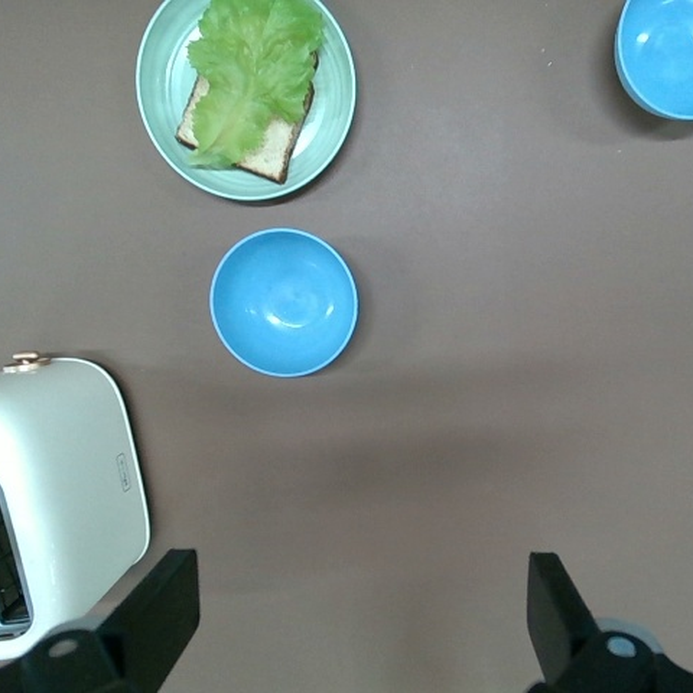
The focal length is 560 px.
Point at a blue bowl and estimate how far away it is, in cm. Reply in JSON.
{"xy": [283, 289], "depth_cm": 54.8}
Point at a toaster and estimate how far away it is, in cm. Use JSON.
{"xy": [39, 482], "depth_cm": 43.4}
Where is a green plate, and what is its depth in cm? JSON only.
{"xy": [168, 75], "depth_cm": 51.7}
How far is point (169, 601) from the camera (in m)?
0.131
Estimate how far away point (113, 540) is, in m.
0.518
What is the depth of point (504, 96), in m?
0.526
